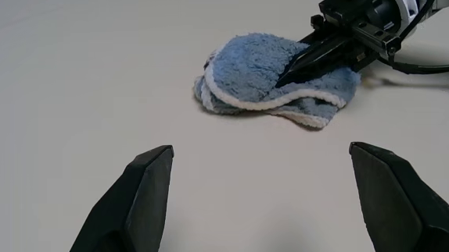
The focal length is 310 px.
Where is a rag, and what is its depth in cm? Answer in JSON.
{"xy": [242, 71], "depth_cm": 27.7}
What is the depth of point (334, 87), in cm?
28.6
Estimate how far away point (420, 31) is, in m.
0.438
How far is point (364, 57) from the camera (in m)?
0.294
